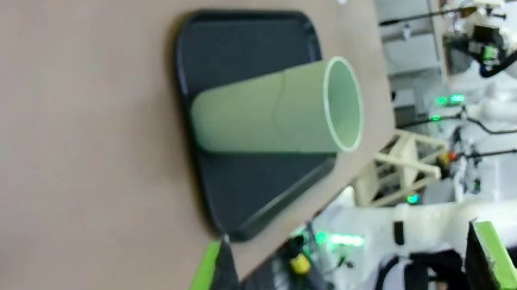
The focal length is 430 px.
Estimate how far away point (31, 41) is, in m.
0.279
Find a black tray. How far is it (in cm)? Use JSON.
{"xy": [224, 48], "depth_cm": 50.3}
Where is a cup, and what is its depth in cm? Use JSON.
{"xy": [306, 107], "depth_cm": 36.2}
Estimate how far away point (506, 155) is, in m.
2.610
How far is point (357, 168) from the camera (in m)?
0.828
